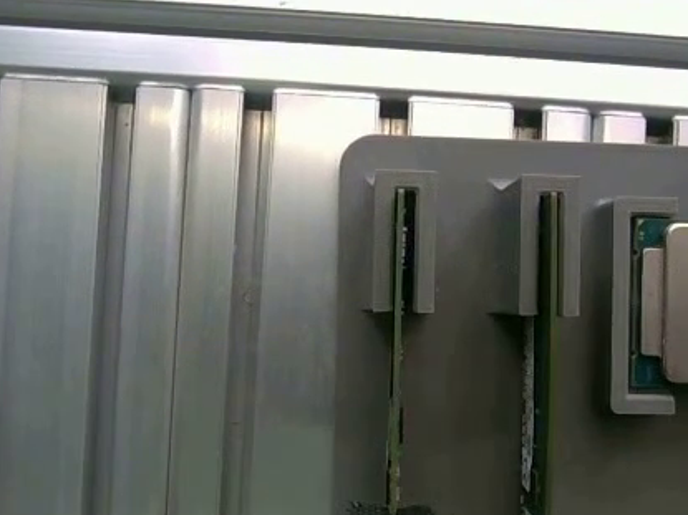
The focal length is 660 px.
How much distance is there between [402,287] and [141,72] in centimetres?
10.1

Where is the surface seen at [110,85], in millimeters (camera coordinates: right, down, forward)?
(-68, -51, 195)

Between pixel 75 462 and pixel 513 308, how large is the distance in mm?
131

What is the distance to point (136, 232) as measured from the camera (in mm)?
191

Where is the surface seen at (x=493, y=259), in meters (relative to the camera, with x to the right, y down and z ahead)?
(0.042, 0.001, 0.182)

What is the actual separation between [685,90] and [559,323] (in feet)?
0.27

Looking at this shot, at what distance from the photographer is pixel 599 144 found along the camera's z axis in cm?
18.7

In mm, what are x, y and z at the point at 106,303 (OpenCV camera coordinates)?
(-69, 14, 191)

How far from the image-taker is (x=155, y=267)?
191 mm

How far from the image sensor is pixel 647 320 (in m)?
0.17

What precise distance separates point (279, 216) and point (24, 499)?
0.360 ft

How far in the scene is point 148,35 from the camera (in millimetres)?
195

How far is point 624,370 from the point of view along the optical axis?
17.0cm

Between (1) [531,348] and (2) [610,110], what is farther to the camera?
(2) [610,110]

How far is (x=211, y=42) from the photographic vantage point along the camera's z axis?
0.641ft

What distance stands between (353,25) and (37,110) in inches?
3.78

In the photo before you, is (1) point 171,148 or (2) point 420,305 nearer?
(2) point 420,305

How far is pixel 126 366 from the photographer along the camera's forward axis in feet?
0.62

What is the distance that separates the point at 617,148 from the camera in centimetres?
18.7
